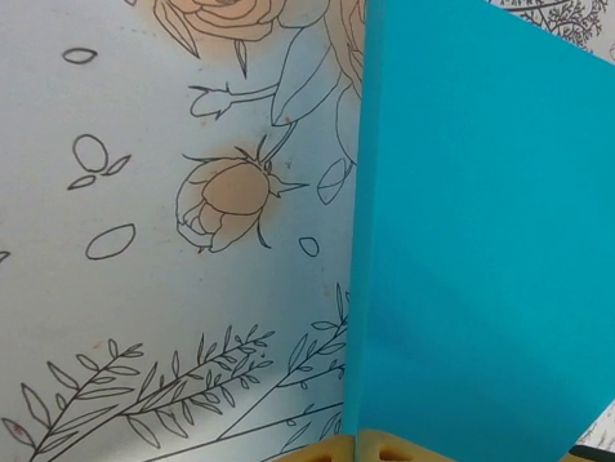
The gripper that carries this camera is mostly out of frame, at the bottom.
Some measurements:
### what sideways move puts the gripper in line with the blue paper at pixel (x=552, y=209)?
Right by 3.6 cm.

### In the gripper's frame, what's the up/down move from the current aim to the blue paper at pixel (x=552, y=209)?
Up by 4.1 cm.

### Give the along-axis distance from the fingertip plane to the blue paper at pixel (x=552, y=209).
2.0 cm.

